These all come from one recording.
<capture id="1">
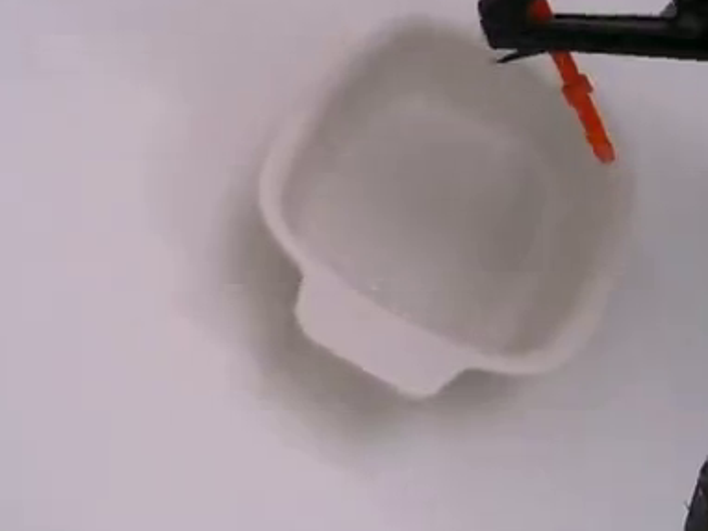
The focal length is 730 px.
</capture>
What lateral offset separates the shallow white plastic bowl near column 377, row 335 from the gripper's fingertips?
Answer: 1.4cm to the right.
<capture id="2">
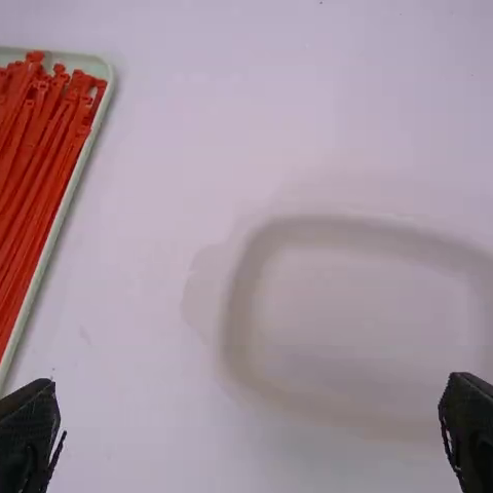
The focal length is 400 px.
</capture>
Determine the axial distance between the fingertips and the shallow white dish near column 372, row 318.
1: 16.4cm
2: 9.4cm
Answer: 1
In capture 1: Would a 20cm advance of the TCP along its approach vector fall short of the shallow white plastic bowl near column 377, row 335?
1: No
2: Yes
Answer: 1
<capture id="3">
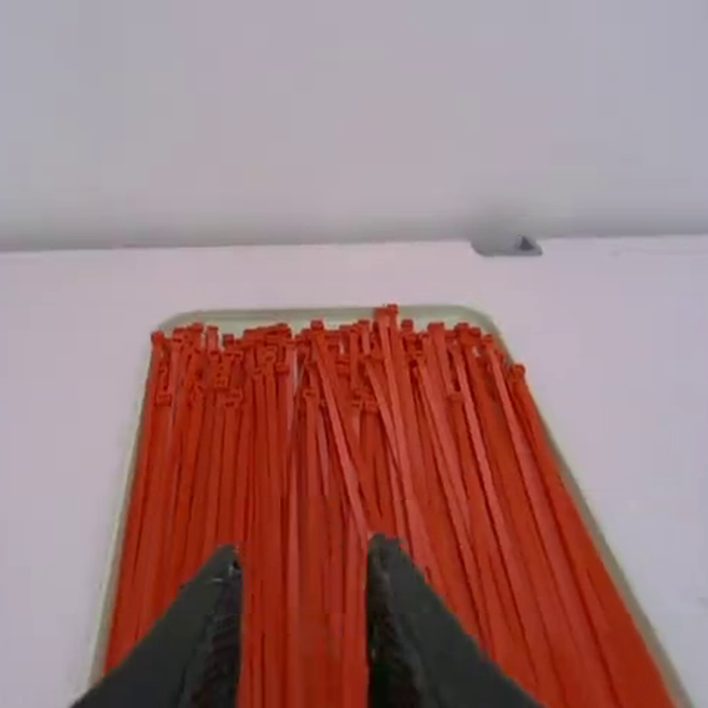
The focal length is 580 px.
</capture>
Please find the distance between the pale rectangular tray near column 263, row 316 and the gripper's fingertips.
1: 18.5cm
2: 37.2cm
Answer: 2
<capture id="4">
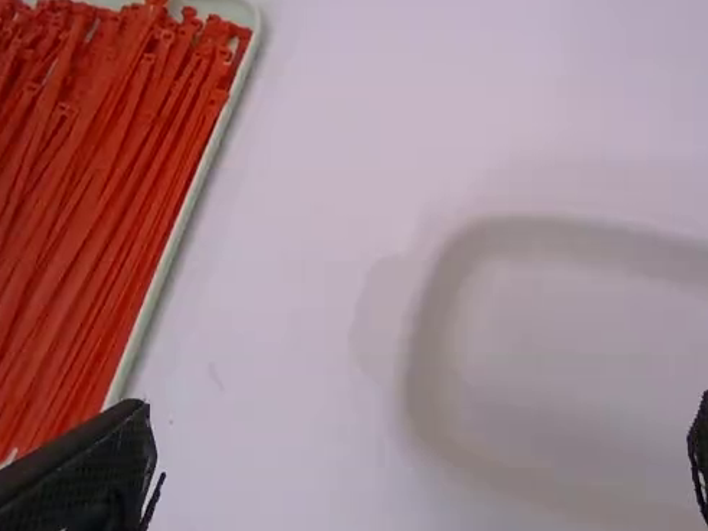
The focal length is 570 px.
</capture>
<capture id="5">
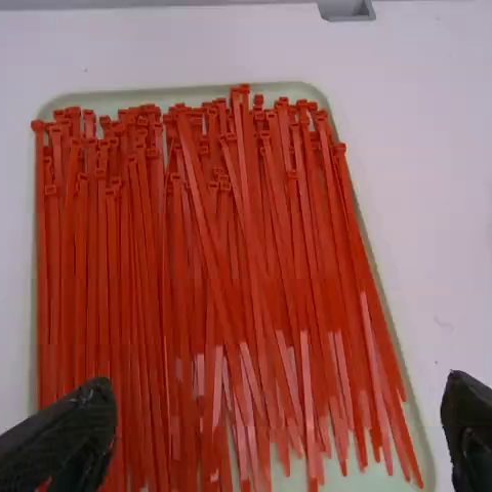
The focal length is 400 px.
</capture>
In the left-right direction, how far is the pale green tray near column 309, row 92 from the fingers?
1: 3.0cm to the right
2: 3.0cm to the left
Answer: 1
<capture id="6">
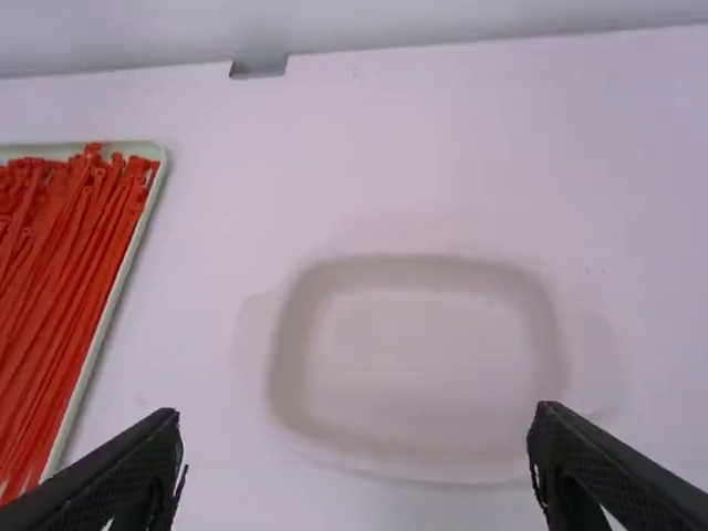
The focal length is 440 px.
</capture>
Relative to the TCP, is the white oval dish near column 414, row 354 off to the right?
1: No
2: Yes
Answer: 2
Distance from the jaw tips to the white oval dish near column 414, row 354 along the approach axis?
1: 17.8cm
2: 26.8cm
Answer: 1
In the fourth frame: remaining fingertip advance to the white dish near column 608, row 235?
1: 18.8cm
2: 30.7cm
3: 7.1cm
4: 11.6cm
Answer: 1
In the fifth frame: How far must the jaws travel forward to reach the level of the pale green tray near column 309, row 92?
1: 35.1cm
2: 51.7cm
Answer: 1
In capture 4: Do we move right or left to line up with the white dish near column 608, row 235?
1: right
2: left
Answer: 1
